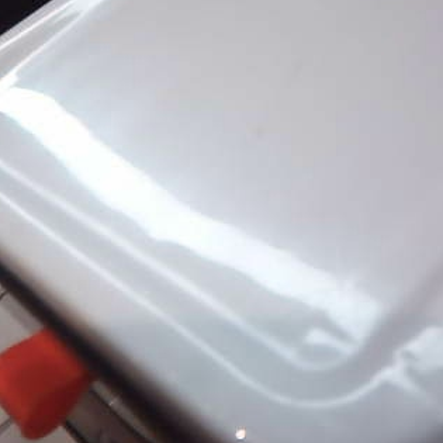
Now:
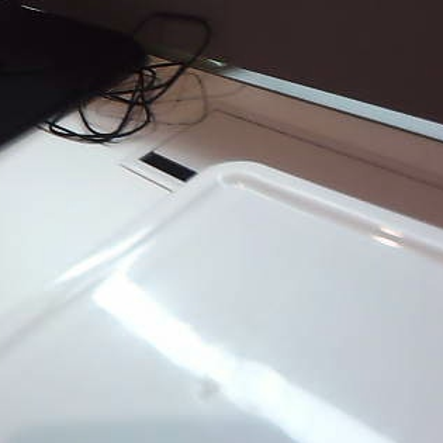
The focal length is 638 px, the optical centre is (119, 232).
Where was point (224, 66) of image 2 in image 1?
out of view
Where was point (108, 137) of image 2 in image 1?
out of view
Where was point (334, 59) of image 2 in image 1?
out of view
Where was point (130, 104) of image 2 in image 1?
out of view
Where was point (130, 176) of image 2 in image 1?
hidden
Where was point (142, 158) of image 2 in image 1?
out of view
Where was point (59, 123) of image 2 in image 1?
out of view
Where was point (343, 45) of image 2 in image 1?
out of view
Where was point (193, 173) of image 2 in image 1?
out of view
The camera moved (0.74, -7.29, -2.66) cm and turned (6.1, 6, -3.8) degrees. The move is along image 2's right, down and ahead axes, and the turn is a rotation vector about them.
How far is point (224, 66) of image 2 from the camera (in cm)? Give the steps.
Same point in image 1: out of view, so can't triangulate
Depth by eye ≈ 63.6 cm
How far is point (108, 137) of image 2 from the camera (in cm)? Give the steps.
Same point in image 1: out of view, so can't triangulate
Depth by eye ≈ 58.9 cm
